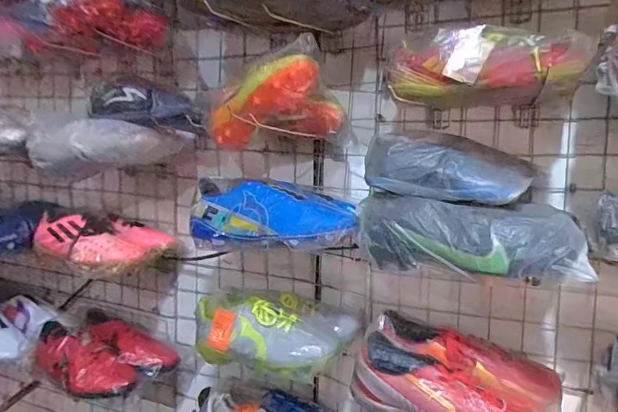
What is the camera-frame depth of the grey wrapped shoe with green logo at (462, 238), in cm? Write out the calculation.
Edge pixels: (357, 229), (587, 246)
Actual span across the line of sight ≈ 29.6 cm
Span in pixels = √((587 − 357)² + (246 − 229)²) = 231 px
Focal length ≈ 430 px
Distance = focal length × actual span / span in pixels = 430 × 29.6 / 231 = 55.1 cm
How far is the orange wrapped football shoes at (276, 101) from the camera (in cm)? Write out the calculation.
Edge pixels: (218, 103), (330, 102)
Actual span across the line of sight ≈ 17.3 cm
Span in pixels = √((330 − 218)² + (103 − 102)²) = 112 px
Distance = focal length × actual span / span in pixels = 430 × 17.3 / 112 = 66.4 cm
